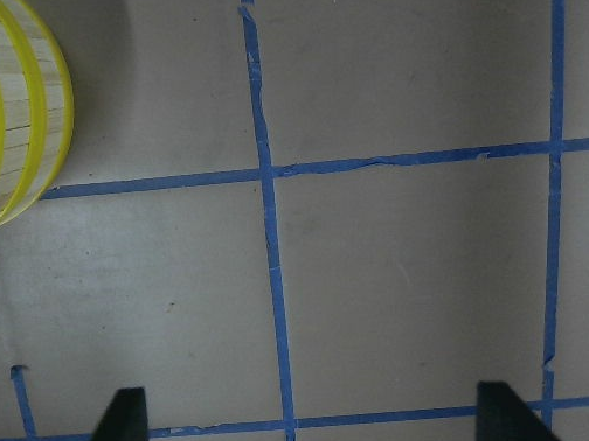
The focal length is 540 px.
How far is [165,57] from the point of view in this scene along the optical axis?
0.419 metres

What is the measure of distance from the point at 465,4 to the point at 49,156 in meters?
0.337

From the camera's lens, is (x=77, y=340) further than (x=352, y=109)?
Yes

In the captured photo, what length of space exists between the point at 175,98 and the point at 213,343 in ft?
0.717

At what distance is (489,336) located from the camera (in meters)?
0.491

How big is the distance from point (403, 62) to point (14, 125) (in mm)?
286

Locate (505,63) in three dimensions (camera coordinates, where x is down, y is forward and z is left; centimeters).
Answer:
(-12.4, 42.7, -16.6)

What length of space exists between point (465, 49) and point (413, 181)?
0.111 metres

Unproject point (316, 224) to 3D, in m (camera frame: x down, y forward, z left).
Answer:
(0.003, 0.460, -0.018)

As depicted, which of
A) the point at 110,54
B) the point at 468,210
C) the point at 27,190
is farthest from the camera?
the point at 468,210

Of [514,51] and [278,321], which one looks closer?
[514,51]

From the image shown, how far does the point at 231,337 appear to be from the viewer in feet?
1.596

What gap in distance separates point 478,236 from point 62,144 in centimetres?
34.9

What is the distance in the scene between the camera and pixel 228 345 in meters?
0.489

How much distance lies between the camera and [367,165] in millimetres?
446

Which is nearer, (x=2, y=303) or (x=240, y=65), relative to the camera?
(x=240, y=65)

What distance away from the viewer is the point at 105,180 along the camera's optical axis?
0.445 m

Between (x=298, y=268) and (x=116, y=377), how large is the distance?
19.7 cm

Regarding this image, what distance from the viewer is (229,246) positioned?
46.3 centimetres

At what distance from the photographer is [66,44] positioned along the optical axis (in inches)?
16.30

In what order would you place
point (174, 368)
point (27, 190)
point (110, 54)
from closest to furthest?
point (27, 190)
point (110, 54)
point (174, 368)

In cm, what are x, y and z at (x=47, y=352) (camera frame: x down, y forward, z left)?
(12.1, 48.7, 22.5)

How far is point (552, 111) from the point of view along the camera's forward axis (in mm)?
438
